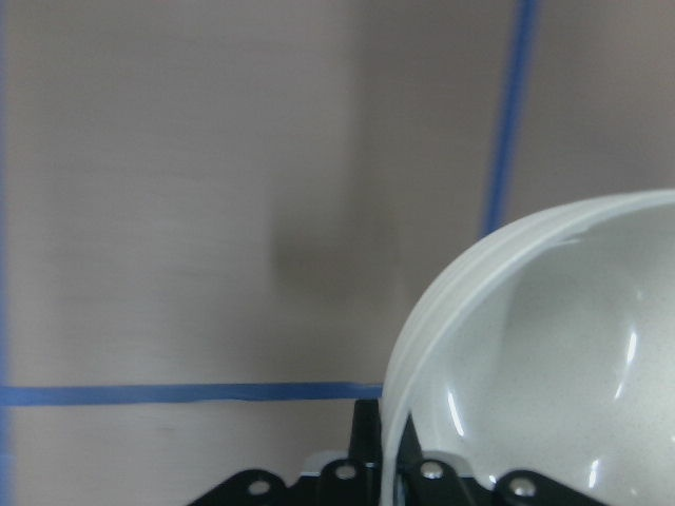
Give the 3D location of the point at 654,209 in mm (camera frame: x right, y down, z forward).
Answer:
(105, -15, 163)

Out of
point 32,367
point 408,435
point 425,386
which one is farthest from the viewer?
point 32,367

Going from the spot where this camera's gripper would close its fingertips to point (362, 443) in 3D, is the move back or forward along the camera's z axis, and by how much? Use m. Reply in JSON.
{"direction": "back", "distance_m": 0.030}

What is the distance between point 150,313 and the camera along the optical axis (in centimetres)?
24.1

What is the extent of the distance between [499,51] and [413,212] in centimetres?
8.7

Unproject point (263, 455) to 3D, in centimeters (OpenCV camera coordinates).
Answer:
(-4.2, 10.8, 26.3)

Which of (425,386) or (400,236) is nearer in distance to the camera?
(425,386)

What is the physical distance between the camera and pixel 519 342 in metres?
0.202

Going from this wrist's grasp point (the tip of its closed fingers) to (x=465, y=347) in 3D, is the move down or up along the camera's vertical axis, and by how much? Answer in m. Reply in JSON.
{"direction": "up", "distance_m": 0.020}

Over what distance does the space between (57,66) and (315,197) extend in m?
0.128

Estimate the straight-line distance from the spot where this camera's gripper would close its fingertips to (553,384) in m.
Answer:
0.088

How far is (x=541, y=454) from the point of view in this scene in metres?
0.203

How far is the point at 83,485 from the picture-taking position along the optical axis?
0.837 ft

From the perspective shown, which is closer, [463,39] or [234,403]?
[463,39]

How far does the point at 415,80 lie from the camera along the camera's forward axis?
23.3cm

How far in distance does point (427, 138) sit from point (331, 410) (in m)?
0.150

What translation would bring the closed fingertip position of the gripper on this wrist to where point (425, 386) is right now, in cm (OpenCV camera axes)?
(2.1, -0.6, 3.1)

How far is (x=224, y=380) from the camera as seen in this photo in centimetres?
25.2

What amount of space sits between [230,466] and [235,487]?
0.171 metres

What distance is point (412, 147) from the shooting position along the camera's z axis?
0.239 metres

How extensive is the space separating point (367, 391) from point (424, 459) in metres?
0.147

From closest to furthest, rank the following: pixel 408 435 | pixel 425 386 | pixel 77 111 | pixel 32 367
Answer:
pixel 408 435, pixel 425 386, pixel 77 111, pixel 32 367

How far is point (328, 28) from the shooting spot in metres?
0.224

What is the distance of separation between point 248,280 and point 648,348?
177mm

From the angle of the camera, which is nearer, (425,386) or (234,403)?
(425,386)

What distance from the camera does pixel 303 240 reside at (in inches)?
9.55

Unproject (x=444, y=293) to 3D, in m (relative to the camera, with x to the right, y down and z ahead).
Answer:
(0.031, 0.012, 0.147)
